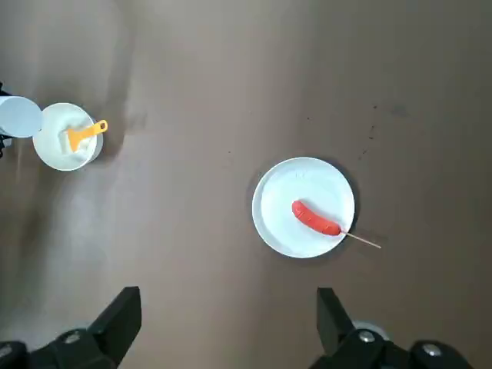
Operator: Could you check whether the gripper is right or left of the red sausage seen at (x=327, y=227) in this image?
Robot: Left
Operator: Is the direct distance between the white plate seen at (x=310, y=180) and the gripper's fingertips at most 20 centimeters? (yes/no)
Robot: No
